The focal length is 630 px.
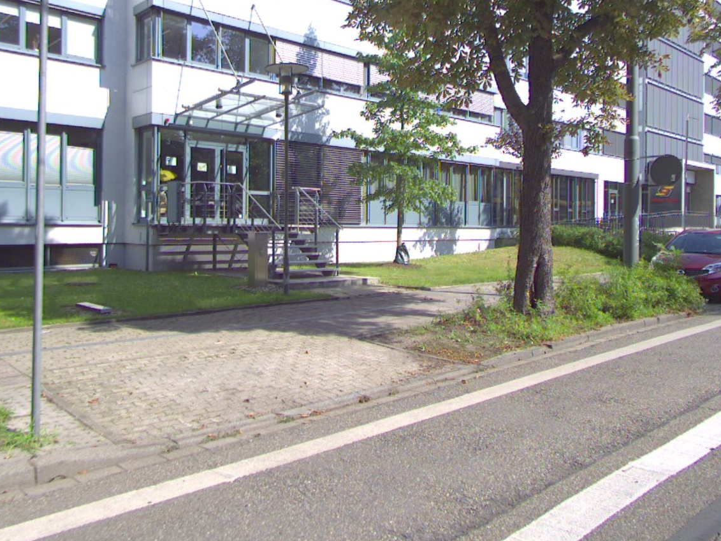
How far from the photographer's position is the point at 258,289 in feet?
41.6

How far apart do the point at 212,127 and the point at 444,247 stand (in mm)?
11597

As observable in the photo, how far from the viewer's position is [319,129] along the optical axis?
66.7 ft

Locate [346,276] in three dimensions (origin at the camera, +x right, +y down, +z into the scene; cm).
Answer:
(-35, 13, 1482)

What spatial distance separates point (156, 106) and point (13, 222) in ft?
15.3

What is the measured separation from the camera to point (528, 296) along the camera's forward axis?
32.9 feet

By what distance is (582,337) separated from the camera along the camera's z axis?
29.7 feet

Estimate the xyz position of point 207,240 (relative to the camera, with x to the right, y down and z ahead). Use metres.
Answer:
(-4.36, -0.80, 17.62)

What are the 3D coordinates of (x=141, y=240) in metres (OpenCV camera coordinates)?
(-6.02, -0.78, 16.82)

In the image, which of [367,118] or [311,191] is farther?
[367,118]

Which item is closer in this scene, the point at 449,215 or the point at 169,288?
the point at 169,288

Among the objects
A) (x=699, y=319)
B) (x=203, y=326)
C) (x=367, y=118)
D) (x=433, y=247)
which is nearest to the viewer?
(x=203, y=326)

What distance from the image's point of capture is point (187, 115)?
16.8m

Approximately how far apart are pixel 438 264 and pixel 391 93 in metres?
5.11

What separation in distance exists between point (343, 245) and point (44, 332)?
46.6 feet

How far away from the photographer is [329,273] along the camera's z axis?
15.7 meters

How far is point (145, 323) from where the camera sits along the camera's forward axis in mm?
8864

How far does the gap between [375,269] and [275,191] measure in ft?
14.2

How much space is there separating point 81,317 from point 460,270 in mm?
11495

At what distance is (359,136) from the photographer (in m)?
18.6

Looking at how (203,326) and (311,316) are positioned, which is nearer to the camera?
(203,326)

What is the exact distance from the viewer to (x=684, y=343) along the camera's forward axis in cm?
855

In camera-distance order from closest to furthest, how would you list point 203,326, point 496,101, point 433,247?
point 203,326
point 433,247
point 496,101
